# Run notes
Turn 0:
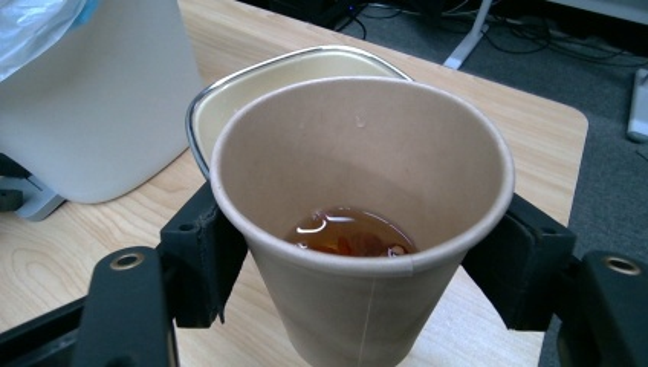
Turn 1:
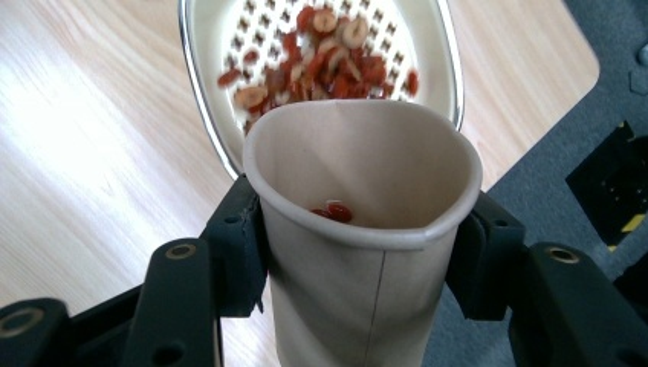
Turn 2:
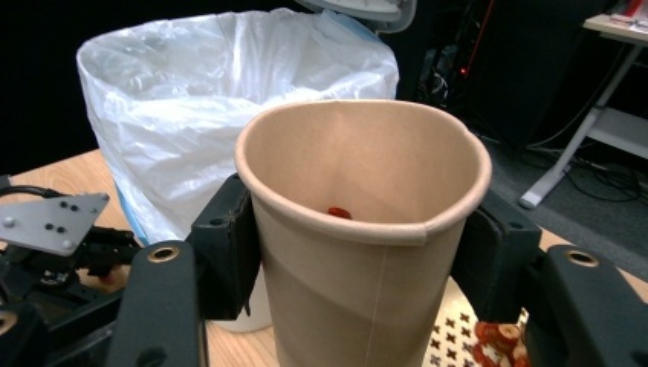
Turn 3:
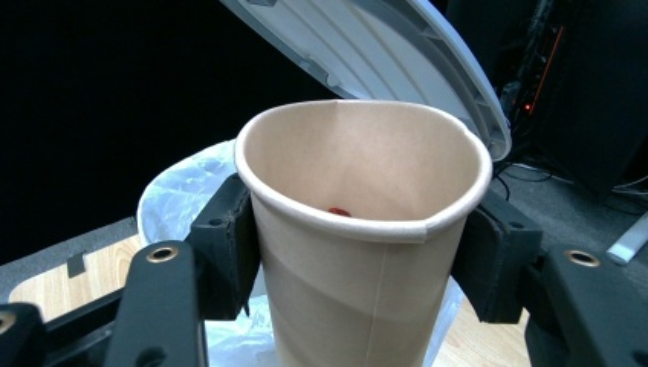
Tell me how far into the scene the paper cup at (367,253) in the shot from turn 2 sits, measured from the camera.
The camera depth at the paper cup at (367,253) in the shot from turn 2 is 62 millimeters.
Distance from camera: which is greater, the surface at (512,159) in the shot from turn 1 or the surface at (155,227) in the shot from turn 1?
Seen from the camera, of the surface at (512,159) in the shot from turn 1 and the surface at (155,227) in the shot from turn 1 the further one is the surface at (512,159) in the shot from turn 1.
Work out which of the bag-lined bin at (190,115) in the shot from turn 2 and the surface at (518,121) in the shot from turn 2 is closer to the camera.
From the camera's viewpoint, the closer of the bag-lined bin at (190,115) in the shot from turn 2 and the surface at (518,121) in the shot from turn 2 is the bag-lined bin at (190,115) in the shot from turn 2.
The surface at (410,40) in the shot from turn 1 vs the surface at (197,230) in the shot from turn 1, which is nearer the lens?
From the camera's viewpoint, the closer of the surface at (410,40) in the shot from turn 1 and the surface at (197,230) in the shot from turn 1 is the surface at (410,40) in the shot from turn 1.
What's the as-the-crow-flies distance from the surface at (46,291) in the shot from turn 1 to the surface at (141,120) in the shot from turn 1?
In the real scene, the surface at (46,291) in the shot from turn 1 and the surface at (141,120) in the shot from turn 1 are separated by 155 millimeters, point to point.
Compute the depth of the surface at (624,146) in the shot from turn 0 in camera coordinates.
The range from the camera to the surface at (624,146) in the shot from turn 0 is 1226 millimeters.
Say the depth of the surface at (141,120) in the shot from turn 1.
In camera coordinates, the surface at (141,120) in the shot from turn 1 has a depth of 271 millimeters.
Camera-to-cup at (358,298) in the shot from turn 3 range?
The photo places the cup at (358,298) in the shot from turn 3 at a depth of 70 millimeters.
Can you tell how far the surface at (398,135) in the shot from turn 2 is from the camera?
The camera depth at the surface at (398,135) in the shot from turn 2 is 112 millimeters.
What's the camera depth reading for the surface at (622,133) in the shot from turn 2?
Looking through the camera, the surface at (622,133) in the shot from turn 2 is about 1427 millimeters away.
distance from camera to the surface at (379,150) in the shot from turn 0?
From where the picture was taken, the surface at (379,150) in the shot from turn 0 is about 116 millimeters away.
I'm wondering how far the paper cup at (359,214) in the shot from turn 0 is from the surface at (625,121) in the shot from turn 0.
The estimated distance from the paper cup at (359,214) in the shot from turn 0 to the surface at (625,121) in the shot from turn 0 is 1682 millimeters.
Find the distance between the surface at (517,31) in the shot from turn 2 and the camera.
The distance between the camera and the surface at (517,31) in the shot from turn 2 comes out to 1545 millimeters.
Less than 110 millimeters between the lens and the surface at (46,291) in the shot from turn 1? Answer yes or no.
no
